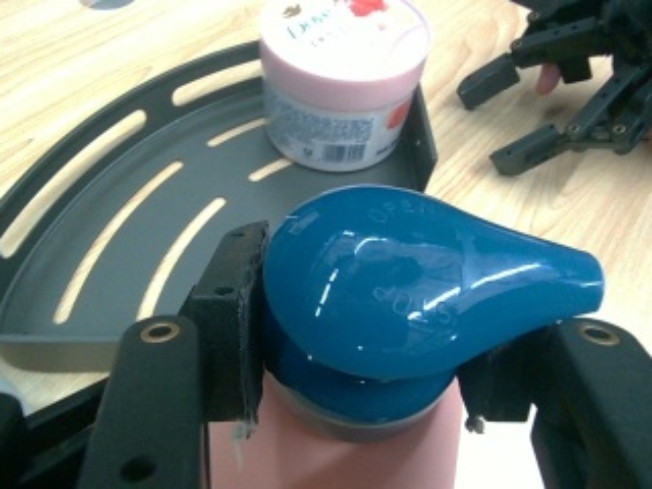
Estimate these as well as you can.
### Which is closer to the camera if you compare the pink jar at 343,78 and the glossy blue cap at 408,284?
The glossy blue cap

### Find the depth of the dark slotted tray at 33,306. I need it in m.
Approx. 0.216 metres

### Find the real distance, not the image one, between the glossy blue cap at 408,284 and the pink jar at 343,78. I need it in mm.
Approx. 172 millimetres

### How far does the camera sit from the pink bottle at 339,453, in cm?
Approx. 9.2 centimetres

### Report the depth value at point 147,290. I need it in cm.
Approx. 22.6 centimetres

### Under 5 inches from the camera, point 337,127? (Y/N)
N

